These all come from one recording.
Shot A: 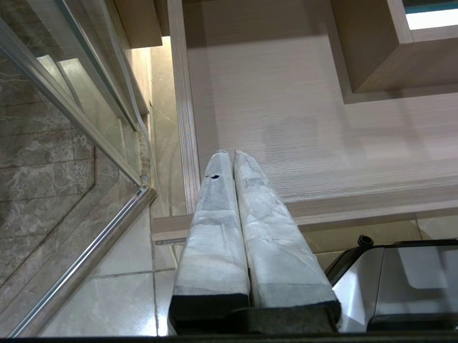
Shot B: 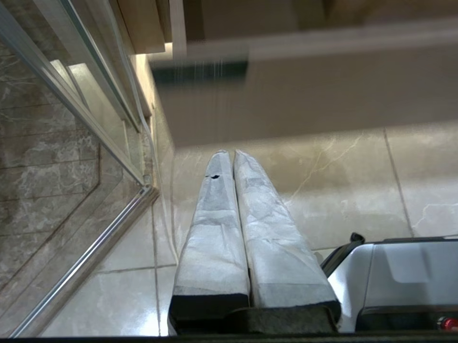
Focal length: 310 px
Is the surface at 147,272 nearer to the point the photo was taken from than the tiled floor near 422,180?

Yes

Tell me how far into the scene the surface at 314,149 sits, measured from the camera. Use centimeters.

74.8 cm

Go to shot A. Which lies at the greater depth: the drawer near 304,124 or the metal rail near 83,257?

The metal rail

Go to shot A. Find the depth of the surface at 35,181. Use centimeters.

61.0 cm

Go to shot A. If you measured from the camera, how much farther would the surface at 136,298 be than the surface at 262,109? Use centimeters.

12.4 cm

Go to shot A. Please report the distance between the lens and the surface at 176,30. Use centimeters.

34.1 cm

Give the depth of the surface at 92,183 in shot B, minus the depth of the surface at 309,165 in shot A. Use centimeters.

20.0 cm

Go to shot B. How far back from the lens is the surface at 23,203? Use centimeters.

61.5 cm

